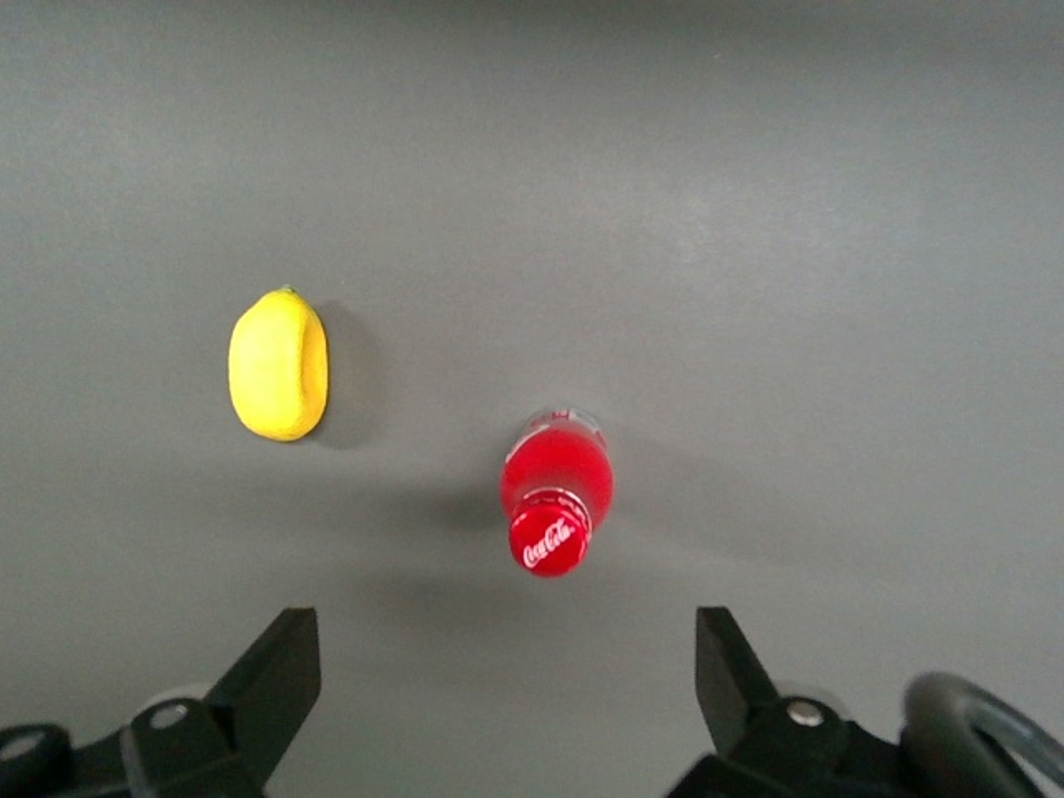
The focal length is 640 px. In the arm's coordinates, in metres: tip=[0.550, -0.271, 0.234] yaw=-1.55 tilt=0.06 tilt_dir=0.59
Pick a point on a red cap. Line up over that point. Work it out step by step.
Red cap: at (549, 527)
Spot straight below the gripper: (516, 549)
Offset right in the image ≈ 0.011 m
Offset up in the image ≈ 0.007 m
Image right, in the arm's axes = (cos(yaw), sin(yaw)) = (cos(-1.55), sin(-1.55)) = (0.021, -1.000)
Image up, in the arm's axes = (-sin(yaw), cos(yaw)) = (1.000, 0.021)
Move = offset right * image right + offset up * image up = 0.011 * (0.021, -1.000) + 0.007 * (1.000, 0.021) = (0.007, -0.011) m
New position = tip + move = (0.550, -0.271) + (0.007, -0.011) = (0.557, -0.282) m
Distance to move = sqrt(0.007^2 + (-0.011)^2) = 0.013 m
Lined up to begin with (within 0.02 m)? 0.013 < 0.02, so yes
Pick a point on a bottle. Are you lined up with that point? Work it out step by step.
Bottle: at (556, 486)
Spot straight below the gripper: (516, 549)
Offset right in the image ≈ 0.013 m
Offset up in the image ≈ 0.017 m
Image right, in the arm's axes = (cos(yaw), sin(yaw)) = (cos(-1.55), sin(-1.55)) = (0.021, -1.000)
Image up, in the arm's axes = (-sin(yaw), cos(yaw)) = (1.000, 0.021)
Move = offset right * image right + offset up * image up = 0.013 * (0.021, -1.000) + 0.017 * (1.000, 0.021) = (0.017, -0.013) m
New position = tip + move = (0.550, -0.271) + (0.017, -0.013) = (0.567, -0.284) m
Distance to move = sqrt(0.017^2 + (-0.013)^2) = 0.021 m
Lined up (within 0.02 m)? 0.021 >= 0.02, so no
